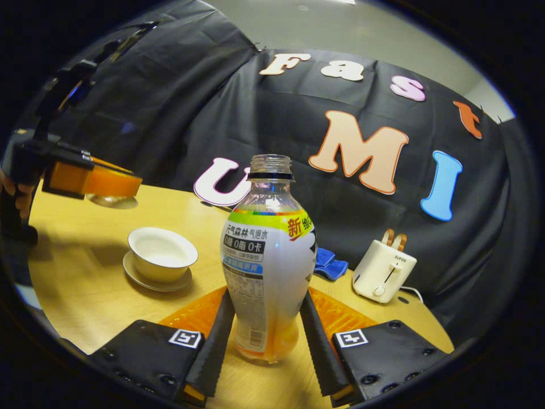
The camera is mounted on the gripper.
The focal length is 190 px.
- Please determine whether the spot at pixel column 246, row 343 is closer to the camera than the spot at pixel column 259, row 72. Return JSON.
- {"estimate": true}
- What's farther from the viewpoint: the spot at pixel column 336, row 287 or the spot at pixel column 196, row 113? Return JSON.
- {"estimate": "spot at pixel column 196, row 113"}
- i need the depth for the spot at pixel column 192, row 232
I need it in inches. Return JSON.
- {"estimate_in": 17.7}
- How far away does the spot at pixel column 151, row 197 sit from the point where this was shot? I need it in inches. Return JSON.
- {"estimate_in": 21.2}
